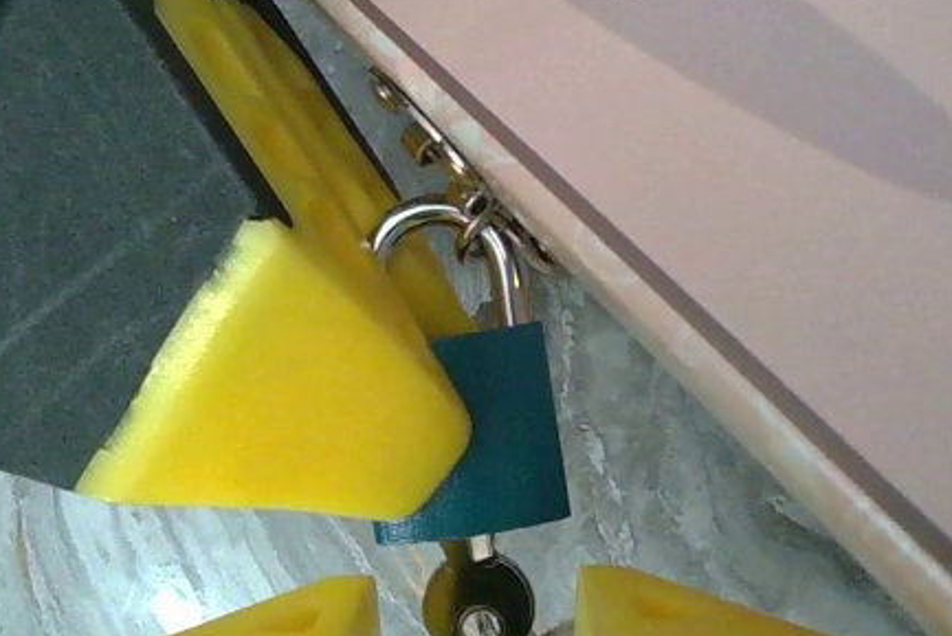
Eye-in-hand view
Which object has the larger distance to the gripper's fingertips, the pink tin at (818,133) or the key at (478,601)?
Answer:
The pink tin.
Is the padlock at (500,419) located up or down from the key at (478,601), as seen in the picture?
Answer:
Up.
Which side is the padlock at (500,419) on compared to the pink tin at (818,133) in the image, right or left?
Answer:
Left.
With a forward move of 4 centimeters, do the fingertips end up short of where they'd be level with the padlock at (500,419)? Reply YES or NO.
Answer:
NO.
